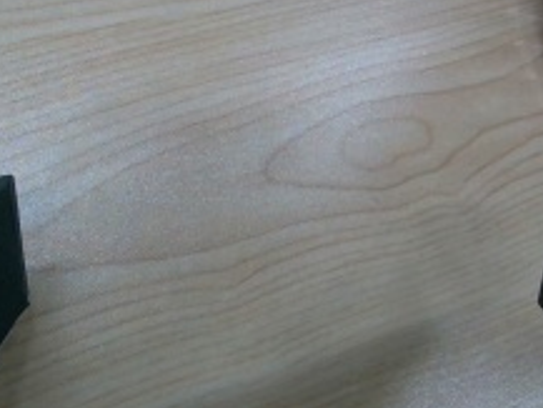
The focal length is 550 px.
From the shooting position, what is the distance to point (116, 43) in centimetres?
12.5

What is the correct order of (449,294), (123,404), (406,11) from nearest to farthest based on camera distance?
1. (123,404)
2. (449,294)
3. (406,11)

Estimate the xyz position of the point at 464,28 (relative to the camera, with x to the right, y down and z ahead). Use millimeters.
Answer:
(53, -49, 153)

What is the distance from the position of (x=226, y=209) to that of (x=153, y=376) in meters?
0.037

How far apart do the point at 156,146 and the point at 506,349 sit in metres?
0.086

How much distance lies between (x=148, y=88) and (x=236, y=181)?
1.18 inches

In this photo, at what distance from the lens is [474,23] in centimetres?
15.5

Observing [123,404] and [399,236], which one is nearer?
[123,404]

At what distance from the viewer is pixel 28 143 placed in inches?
4.36

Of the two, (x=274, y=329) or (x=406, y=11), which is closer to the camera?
(x=274, y=329)

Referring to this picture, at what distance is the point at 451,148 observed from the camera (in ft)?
0.446

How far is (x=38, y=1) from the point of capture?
0.409ft

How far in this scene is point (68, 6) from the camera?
0.126 meters

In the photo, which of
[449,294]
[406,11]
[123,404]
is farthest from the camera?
[406,11]

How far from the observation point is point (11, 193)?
0.080m

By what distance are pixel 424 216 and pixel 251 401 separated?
0.186 ft

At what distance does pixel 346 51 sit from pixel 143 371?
0.300 feet

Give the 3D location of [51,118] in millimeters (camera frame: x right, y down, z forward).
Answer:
(-48, -18, 114)

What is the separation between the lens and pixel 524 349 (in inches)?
4.70

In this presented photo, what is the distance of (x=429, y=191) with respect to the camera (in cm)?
12.9

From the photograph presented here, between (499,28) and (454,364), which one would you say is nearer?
(454,364)

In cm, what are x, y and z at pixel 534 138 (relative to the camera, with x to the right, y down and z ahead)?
(6.7, -1.7, 14.3)

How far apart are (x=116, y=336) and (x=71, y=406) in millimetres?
14
